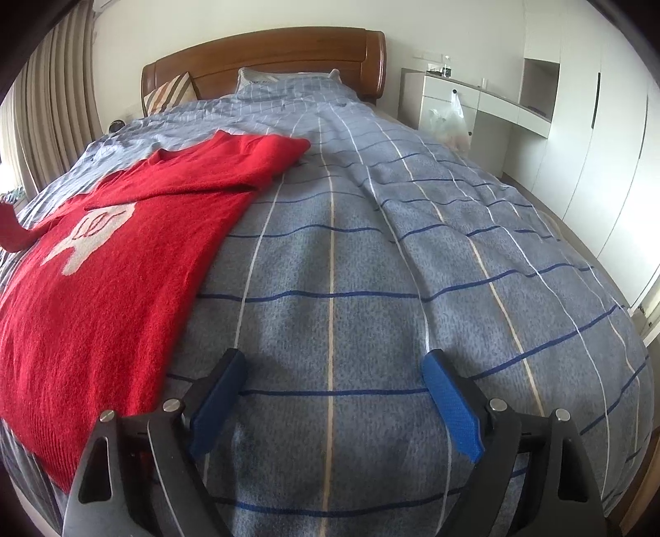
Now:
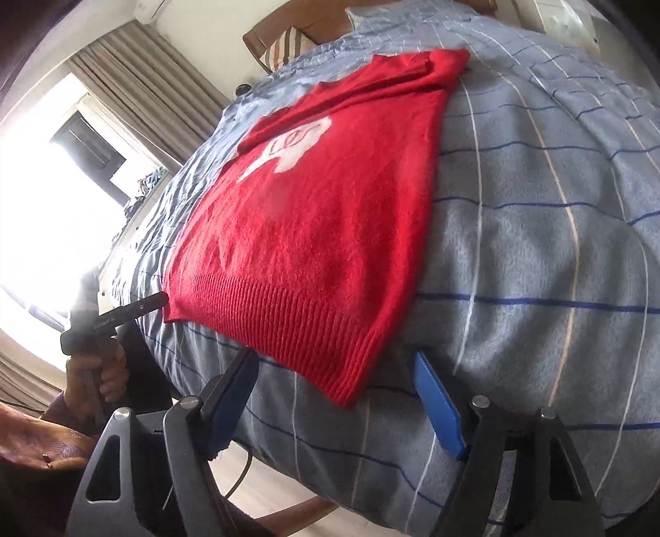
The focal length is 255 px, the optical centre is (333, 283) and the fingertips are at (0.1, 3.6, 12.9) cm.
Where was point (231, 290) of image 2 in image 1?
[20, 409]
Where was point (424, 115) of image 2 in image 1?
[205, 232]
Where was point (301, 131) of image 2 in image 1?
[107, 215]
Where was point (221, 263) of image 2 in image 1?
[14, 371]
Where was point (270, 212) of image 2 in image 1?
[45, 331]
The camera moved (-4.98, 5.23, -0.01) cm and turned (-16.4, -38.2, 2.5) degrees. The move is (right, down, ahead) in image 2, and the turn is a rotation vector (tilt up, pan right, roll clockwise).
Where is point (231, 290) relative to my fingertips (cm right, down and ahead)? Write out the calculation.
In image 1: (20, 409)
Lens distortion: too large to triangulate
Estimated depth ≈ 17.8 cm
Right of the camera ≈ -7.5 cm
Down from the camera ≈ 0.5 cm
From the fingertips = (right, down, depth) − fingertips = (-7.5, 0.5, 17.8) − (0.1, 3.6, 12.9) = (-7.6, -3.1, 4.9) cm
Would closing now pinch that exact spot? no
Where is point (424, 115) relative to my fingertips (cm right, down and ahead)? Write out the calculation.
In image 1: (205, 232)
Lens distortion: too large to triangulate
Estimated depth ≈ 15.4 cm
Right of the camera ≈ 6.9 cm
Down from the camera ≈ -12.9 cm
From the fingertips = (right, down, depth) − fingertips = (6.9, -12.9, 15.4) − (0.1, 3.6, 12.9) = (6.8, -16.5, 2.5) cm
Would closing now pinch that exact spot? no
